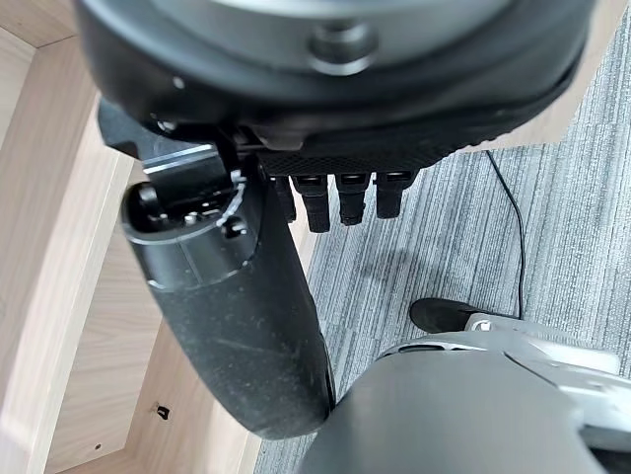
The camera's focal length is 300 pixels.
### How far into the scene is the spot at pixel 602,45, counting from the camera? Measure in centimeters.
29.7

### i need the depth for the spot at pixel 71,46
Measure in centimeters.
41.0

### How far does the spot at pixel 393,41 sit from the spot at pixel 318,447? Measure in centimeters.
11.1

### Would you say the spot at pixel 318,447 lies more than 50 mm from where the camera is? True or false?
True.

